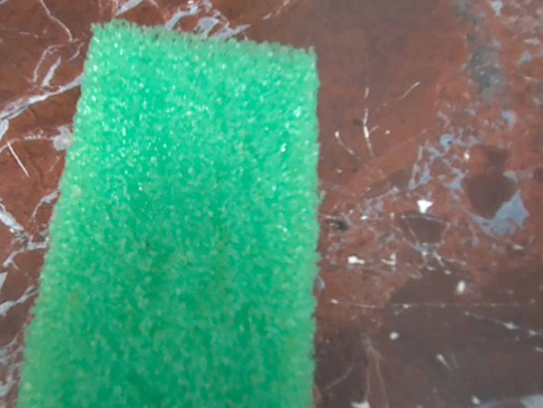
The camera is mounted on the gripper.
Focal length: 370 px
How much more remote from the camera is the point at x=420, y=158 than the point at x=71, y=102? Roughly is fine.
By about 27 millimeters.
Determine whether the point at x=490, y=155 is positioned at a distance of less than 60 millimeters from the camera. Yes or no?
no
Compute the depth of the point at x=19, y=147 in camera coordinates. Roughly is fine.
Roughly 108 millimeters.
What's the distance to the point at x=61, y=30 from the camera position? Roughly is fine.
Maybe 128 millimeters.
